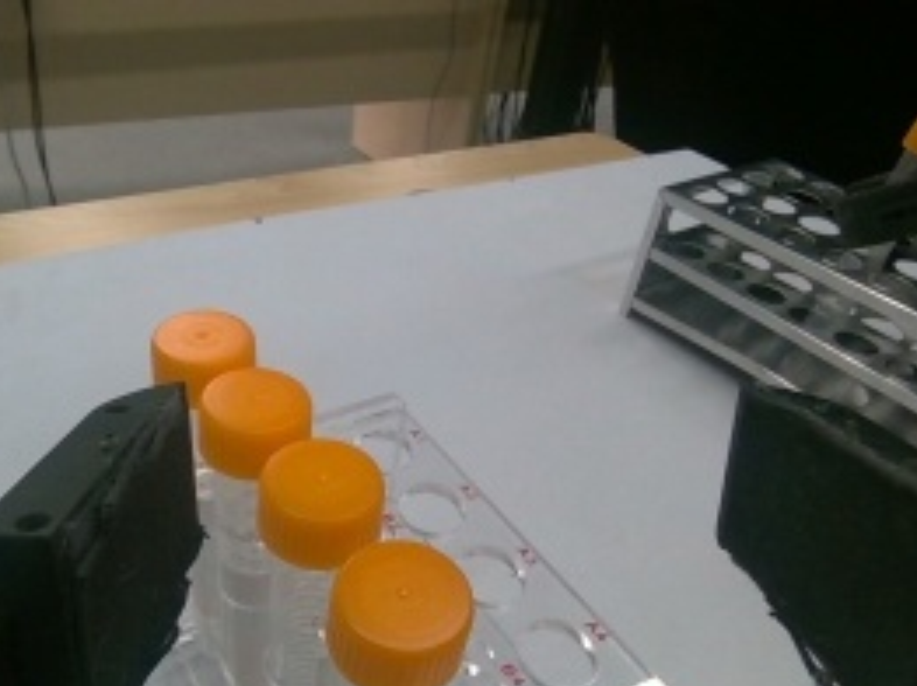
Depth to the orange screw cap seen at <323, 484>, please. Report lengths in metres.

Approximately 0.124 m.

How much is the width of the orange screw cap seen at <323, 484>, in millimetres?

20 mm

